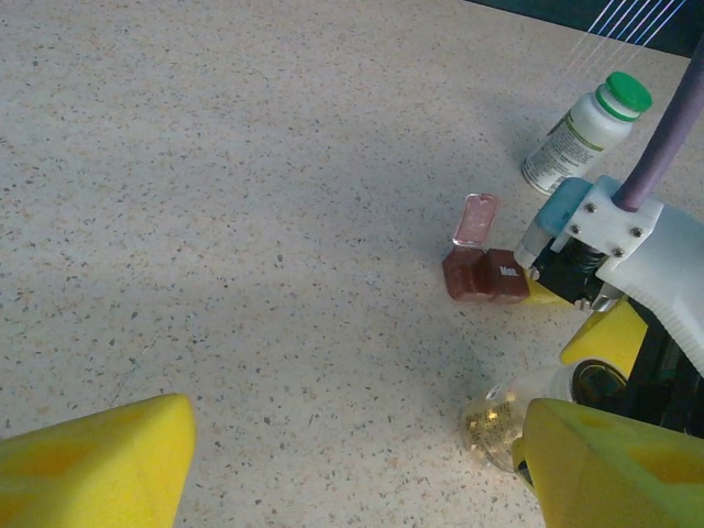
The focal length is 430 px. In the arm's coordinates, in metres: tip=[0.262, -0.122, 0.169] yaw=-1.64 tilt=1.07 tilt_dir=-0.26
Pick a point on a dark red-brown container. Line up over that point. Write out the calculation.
Dark red-brown container: pixel (484, 277)
Spot straight below the gripper: (261, 484)
Error right in the picture ≈ 0.139 m
Error up in the picture ≈ 0.135 m
Picture right, in the arm's axes = (cos(yaw), sin(yaw)) = (cos(-1.64), sin(-1.64)) = (-0.069, -0.998)
Picture up, in the arm's axes = (-sin(yaw), cos(yaw)) = (0.998, -0.069)
Move = error right × picture right + error up × picture up = 0.139 × (-0.069, -0.998) + 0.135 × (0.998, -0.069) = (0.125, -0.148) m
Goal = tip + move = (0.262, -0.122) + (0.125, -0.148) = (0.387, -0.270) m
Distance to move = √(0.125² + (-0.148)²) = 0.194 m
Lined up before the move (within 0.02 m)? 0.194 ≥ 0.02, so no
